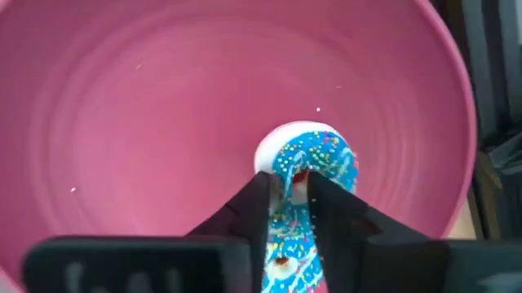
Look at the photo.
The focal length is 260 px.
Q1. how much left or right till im lined up with the small blue sprinkled donut @ column 306, row 176
[m]
A1. I'd say 0.008 metres right.

Q2. In the gripper frame, where vertically is the small blue sprinkled donut @ column 306, row 176 compared with the gripper's line of pointing? [m]
A2. The small blue sprinkled donut @ column 306, row 176 is 0.008 metres up.

